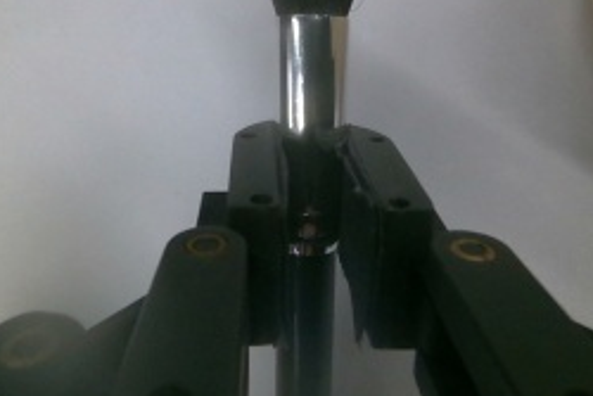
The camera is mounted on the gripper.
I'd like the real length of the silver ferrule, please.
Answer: 1.8 centimetres
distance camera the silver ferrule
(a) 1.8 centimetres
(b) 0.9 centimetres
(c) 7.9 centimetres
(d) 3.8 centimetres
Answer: c
